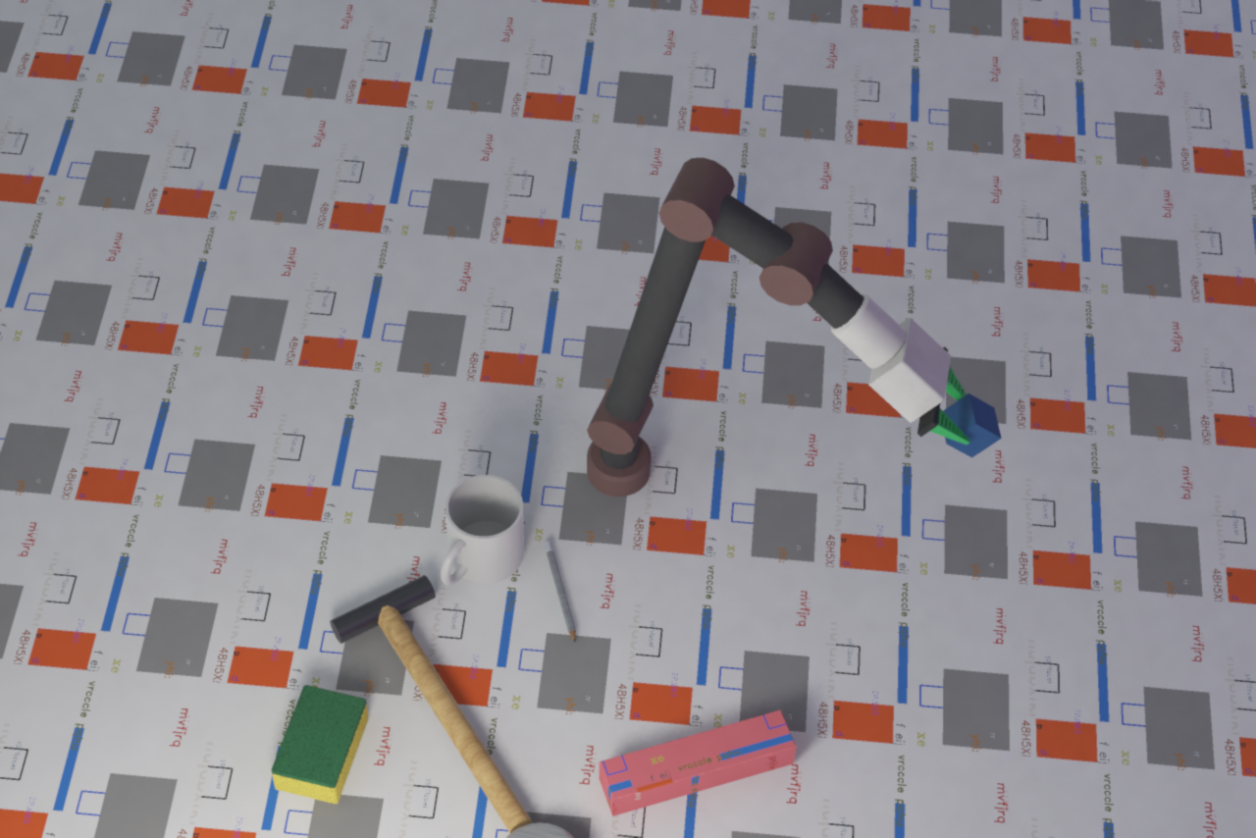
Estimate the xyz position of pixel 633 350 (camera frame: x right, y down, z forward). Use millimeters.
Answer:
(5, -69, 2295)

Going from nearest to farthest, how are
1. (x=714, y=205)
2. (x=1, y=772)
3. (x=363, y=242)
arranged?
(x=714, y=205), (x=1, y=772), (x=363, y=242)

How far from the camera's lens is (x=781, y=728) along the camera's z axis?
2.280m

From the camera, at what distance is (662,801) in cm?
226.7

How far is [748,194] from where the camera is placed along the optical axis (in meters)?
2.755

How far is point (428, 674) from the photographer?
2.320 metres

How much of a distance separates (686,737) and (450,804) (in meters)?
0.243

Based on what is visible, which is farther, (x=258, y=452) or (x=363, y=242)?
(x=363, y=242)

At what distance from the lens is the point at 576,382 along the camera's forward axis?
257.9cm

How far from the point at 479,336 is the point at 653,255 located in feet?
0.774

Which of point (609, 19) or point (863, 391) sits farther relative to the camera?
point (609, 19)

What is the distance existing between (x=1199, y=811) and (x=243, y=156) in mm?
1351

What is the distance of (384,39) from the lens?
2898 mm

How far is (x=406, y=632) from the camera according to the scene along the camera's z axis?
7.712 feet

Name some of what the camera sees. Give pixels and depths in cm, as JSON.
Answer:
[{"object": "hammer", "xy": [433, 688], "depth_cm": 231.1}, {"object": "pencil", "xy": [560, 590], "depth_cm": 240.5}]

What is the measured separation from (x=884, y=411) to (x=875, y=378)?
41.2 centimetres

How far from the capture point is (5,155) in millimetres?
2765

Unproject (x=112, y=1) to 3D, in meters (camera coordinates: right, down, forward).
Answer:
(-0.661, -0.535, 2.928)
